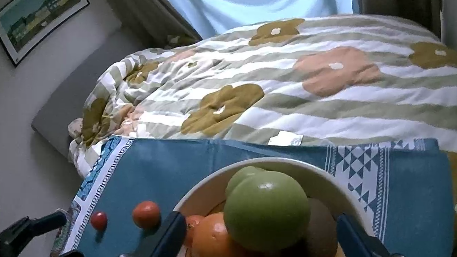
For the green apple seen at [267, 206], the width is 53 mm.
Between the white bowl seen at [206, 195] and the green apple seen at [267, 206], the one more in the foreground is the green apple.
